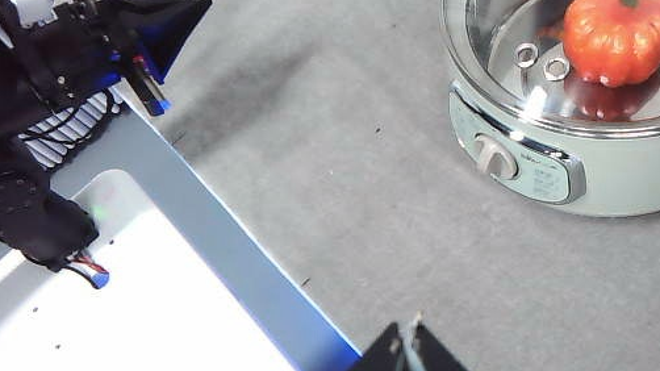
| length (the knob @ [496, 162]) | 3.8 cm |
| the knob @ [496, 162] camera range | 41.7 cm |
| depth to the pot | 36.9 cm |
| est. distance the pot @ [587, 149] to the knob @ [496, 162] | 6.9 cm |
